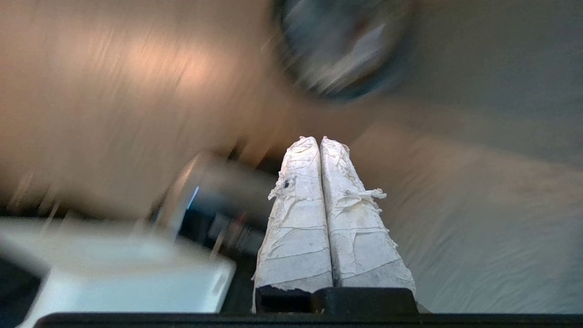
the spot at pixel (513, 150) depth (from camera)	64 centimeters
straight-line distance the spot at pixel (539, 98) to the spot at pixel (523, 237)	31 centimeters
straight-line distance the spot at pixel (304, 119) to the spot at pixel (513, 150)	49 centimeters
